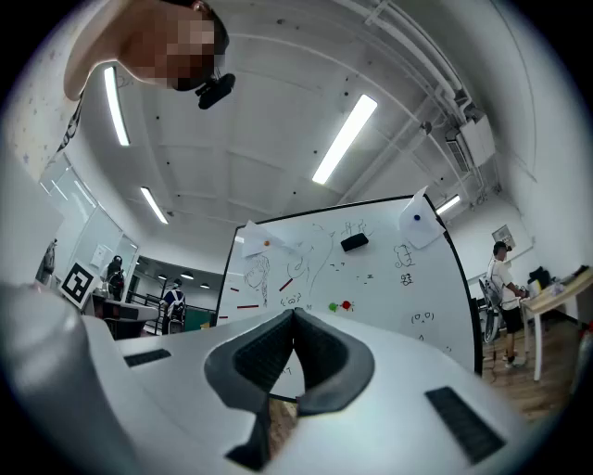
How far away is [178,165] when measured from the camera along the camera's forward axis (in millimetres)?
2384

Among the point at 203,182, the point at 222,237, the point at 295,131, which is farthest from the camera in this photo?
the point at 222,237

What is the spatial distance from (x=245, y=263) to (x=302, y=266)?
1.115 ft

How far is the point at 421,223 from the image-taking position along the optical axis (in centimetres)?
54.2

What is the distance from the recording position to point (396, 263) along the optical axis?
0.51 meters

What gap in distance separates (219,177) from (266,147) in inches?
52.27

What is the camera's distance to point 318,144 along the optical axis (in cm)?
214.6

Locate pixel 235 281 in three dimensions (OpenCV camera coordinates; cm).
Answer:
(-33.1, 23.2, 71.9)

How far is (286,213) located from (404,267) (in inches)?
134.35

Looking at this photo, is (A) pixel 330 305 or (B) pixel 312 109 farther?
(B) pixel 312 109

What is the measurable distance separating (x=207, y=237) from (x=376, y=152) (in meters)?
4.78

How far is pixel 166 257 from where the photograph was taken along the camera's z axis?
315.7 cm

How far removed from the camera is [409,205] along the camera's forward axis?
60.7 cm

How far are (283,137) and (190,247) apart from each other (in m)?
3.84

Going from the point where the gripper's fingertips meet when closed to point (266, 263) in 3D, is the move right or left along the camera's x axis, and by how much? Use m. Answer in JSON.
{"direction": "left", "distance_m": 0.147}

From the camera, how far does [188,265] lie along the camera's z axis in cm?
348.9

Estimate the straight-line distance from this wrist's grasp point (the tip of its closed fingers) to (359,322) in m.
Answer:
0.49

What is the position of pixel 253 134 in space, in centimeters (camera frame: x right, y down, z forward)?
(-73.3, -181.5, 202.5)

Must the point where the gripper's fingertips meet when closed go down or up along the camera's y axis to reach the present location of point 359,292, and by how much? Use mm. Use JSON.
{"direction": "down", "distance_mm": 157}

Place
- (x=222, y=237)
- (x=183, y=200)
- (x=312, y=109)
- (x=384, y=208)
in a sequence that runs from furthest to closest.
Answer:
(x=222, y=237), (x=183, y=200), (x=312, y=109), (x=384, y=208)

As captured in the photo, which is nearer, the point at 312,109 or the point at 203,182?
the point at 312,109

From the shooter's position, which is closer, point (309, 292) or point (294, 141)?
point (309, 292)

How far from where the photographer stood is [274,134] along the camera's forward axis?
205.2cm

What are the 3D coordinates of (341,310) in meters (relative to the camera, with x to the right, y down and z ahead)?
(0.175, 0.274, 0.493)

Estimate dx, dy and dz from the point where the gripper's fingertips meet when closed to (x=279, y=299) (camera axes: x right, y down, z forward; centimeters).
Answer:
(-6.7, 21.4, 48.9)

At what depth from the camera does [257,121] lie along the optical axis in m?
1.83

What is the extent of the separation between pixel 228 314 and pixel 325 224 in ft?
2.26
